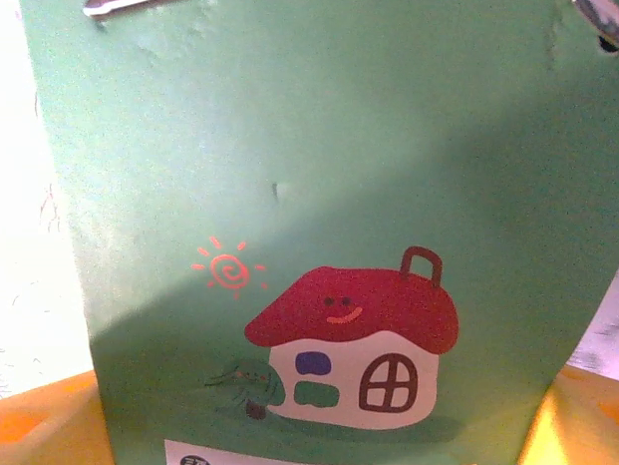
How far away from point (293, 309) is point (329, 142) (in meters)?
0.027

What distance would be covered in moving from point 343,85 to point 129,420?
0.072m

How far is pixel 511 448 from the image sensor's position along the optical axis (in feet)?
0.241

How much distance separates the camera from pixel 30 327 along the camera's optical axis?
118 millimetres

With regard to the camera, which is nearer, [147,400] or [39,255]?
[147,400]

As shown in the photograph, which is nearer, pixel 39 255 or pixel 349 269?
pixel 349 269

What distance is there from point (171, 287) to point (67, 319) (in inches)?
2.99

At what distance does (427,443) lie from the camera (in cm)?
7.2

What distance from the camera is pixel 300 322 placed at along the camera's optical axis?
0.065 m

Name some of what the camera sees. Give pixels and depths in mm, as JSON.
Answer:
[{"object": "small green book", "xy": [290, 175], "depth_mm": 58}]

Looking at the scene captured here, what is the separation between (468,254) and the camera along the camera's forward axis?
61 mm

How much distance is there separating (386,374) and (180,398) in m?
0.038

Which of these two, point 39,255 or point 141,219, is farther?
point 39,255

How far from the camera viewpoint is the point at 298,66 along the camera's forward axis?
2.15 inches

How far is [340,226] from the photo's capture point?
60 mm

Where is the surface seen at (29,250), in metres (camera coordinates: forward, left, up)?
(0.112, 0.081, -0.005)

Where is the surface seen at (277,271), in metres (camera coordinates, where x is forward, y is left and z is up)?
(0.062, 0.005, -0.006)

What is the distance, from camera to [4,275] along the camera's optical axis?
11.4 centimetres
